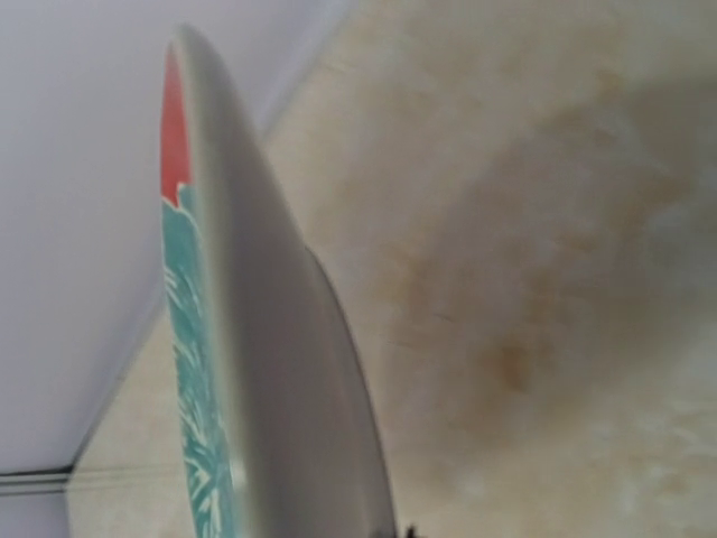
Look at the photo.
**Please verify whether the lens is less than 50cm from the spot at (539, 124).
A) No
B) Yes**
B)

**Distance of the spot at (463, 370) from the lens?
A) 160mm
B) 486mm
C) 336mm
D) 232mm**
D)

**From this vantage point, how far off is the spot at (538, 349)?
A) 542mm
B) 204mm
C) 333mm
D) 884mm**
B)

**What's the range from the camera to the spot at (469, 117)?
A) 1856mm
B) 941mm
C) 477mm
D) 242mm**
D)

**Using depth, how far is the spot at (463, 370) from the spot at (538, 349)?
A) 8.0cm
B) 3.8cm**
B)

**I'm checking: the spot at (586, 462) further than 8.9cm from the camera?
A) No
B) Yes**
B)

